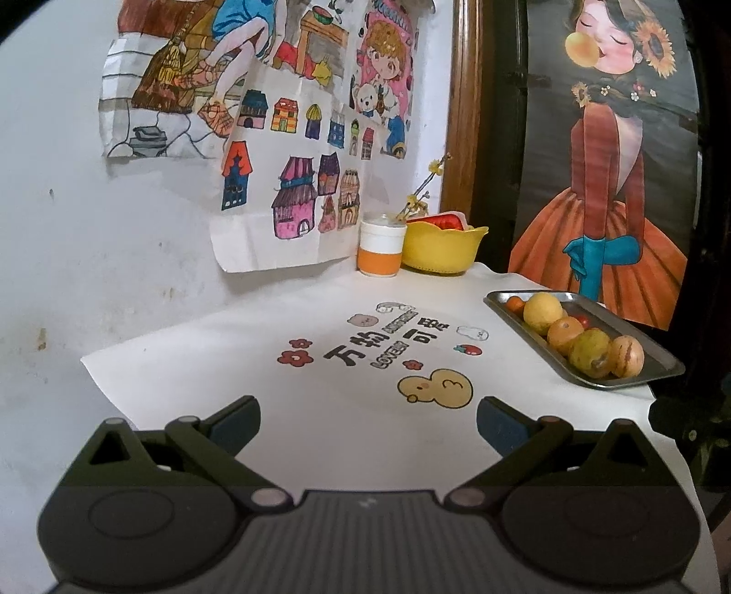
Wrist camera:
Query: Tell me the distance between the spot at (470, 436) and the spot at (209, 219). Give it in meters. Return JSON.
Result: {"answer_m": 0.322}
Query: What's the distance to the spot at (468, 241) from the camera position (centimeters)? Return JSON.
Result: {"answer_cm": 60.5}
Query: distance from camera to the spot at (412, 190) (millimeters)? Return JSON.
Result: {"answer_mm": 776}
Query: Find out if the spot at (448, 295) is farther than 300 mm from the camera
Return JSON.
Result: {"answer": true}
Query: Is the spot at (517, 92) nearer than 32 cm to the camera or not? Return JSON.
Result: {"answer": false}
